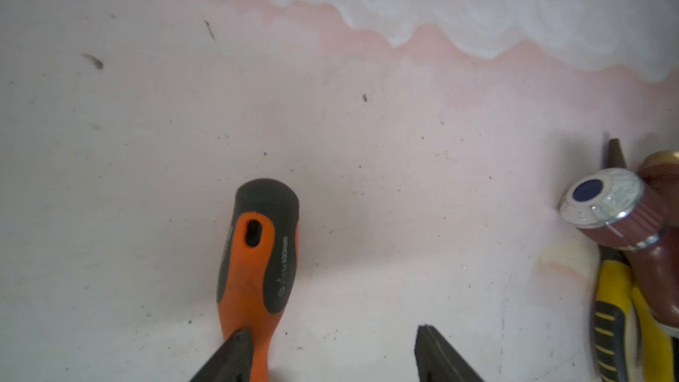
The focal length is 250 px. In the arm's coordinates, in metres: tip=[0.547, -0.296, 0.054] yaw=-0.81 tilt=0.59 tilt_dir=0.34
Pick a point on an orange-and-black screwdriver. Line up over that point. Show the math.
Orange-and-black screwdriver: pixel (258, 261)
Going straight down, the gripper lands at: (319, 314)
Error right in the image: about -0.028 m
Error up in the image: about 0.030 m
Image right, in the arm's axes = (cos(yaw), sin(yaw)) = (cos(-0.81), sin(-0.81)) = (0.689, -0.724)
Image up, in the arm's axes = (-sin(yaw), cos(yaw)) = (0.724, 0.689)
Move = error right * image right + error up * image up = -0.028 * (0.689, -0.724) + 0.030 * (0.724, 0.689) = (0.002, 0.041) m
Target = tip + move = (0.547, -0.296) + (0.002, 0.041) = (0.549, -0.255) m
Distance to move = sqrt(0.002^2 + 0.041^2) = 0.041 m
Lined up to begin with (within 0.02 m)? 0.041 >= 0.02, so no
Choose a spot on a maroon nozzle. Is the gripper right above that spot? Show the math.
Maroon nozzle: pixel (618, 210)
Going straight down, the gripper lands at: (319, 314)
Error right in the image: about 0.154 m
Error up in the image: about 0.046 m
Image right, in the arm's axes = (cos(yaw), sin(yaw)) = (cos(-0.81), sin(-0.81)) = (0.689, -0.724)
Image up, in the arm's axes = (-sin(yaw), cos(yaw)) = (0.724, 0.689)
Move = error right * image right + error up * image up = 0.154 * (0.689, -0.724) + 0.046 * (0.724, 0.689) = (0.139, -0.080) m
Target = tip + move = (0.547, -0.296) + (0.139, -0.080) = (0.686, -0.376) m
Distance to move = sqrt(0.139^2 + (-0.080)^2) = 0.160 m
Lined up (within 0.02 m)? 0.160 >= 0.02, so no
